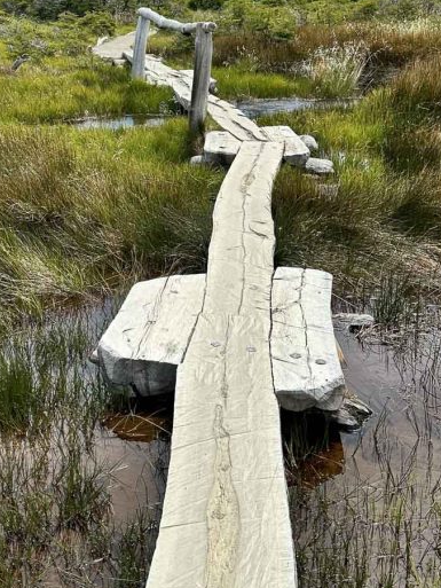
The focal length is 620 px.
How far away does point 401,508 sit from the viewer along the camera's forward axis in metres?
2.41

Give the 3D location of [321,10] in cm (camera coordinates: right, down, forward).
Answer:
(370, -1023, 2164)

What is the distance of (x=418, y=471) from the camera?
273cm

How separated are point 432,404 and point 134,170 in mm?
3119

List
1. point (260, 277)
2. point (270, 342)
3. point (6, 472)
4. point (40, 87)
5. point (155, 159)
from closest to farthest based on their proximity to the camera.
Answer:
point (6, 472) → point (270, 342) → point (260, 277) → point (155, 159) → point (40, 87)

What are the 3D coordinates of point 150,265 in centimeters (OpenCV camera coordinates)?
(-49, -21, 433)

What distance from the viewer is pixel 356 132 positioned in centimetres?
675

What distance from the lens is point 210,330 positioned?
305cm

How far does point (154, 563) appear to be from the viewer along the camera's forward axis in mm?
1907

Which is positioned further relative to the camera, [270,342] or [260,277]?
[260,277]

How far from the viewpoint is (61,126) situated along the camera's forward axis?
720cm

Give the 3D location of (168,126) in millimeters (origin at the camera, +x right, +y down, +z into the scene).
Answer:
(-617, -2017, 7292)

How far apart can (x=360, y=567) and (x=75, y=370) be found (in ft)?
5.27

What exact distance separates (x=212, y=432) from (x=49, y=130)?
5.24 meters

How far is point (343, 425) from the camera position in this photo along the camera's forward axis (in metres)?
2.99

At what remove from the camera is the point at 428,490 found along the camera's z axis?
262 cm

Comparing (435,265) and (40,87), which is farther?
(40,87)

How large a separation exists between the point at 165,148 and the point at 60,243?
2.46 m

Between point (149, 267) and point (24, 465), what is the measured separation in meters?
1.96

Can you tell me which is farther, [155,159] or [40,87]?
[40,87]

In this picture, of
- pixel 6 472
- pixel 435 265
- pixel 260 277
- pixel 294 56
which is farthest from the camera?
pixel 294 56

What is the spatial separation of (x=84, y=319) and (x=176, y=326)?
0.91 m

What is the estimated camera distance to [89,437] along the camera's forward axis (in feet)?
9.27
